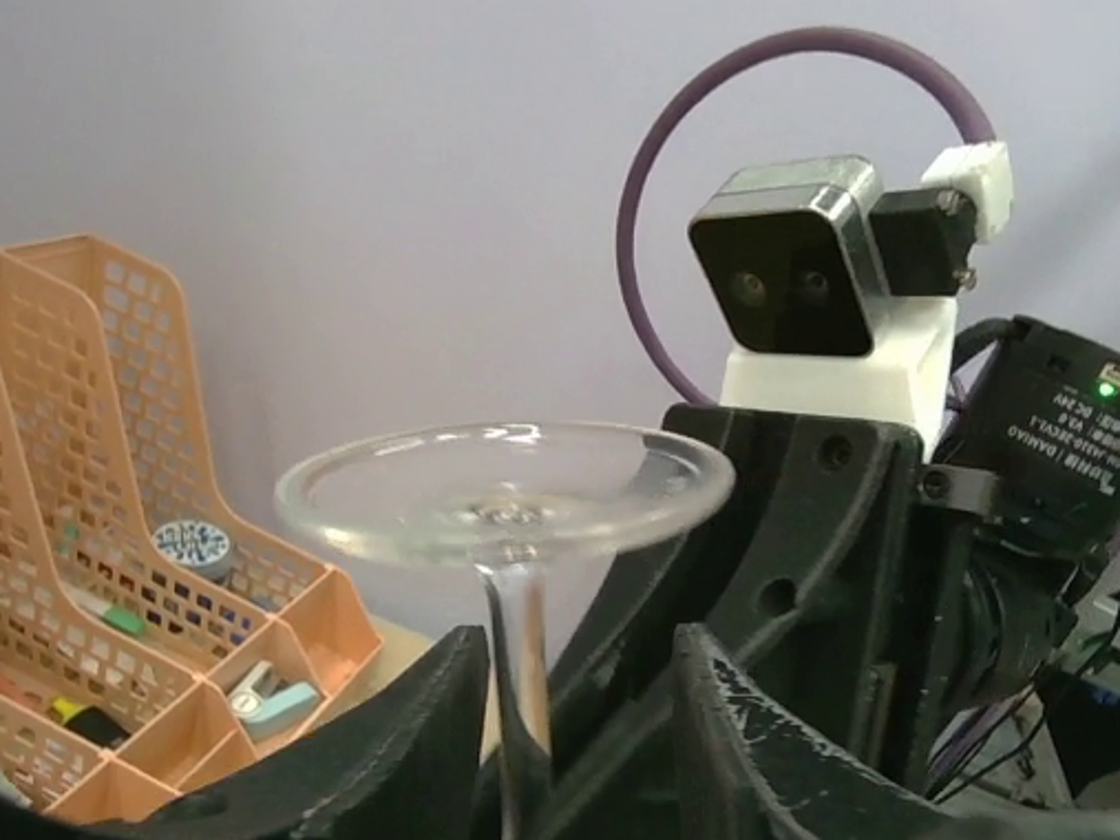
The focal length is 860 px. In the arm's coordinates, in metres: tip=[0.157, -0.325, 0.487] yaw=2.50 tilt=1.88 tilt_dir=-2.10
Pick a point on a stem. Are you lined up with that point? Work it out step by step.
Stem: pixel (515, 584)
Spot straight below the gripper: (580, 642)
Gap right in the image: about -0.015 m
Gap up in the image: about -0.010 m (as if seen from straight overhead; perspective puts the point's pixel above the landing spot)
Image right, in the arm's axes = (cos(yaw), sin(yaw)) = (cos(2.50), sin(2.50)) = (-0.801, 0.598)
Image up, in the arm's axes = (-sin(yaw), cos(yaw)) = (-0.598, -0.801)
Move = gap right * image right + gap up * image up = -0.015 * (-0.801, 0.598) + (-0.010) * (-0.598, -0.801) = (0.018, -0.001) m
New position = tip + move = (0.157, -0.325) + (0.018, -0.001) = (0.175, -0.326) m
Length of the move = sqrt(0.018^2 + (-0.001)^2) = 0.018 m
Lined up (within 0.02 m)? 0.018 < 0.02, so yes
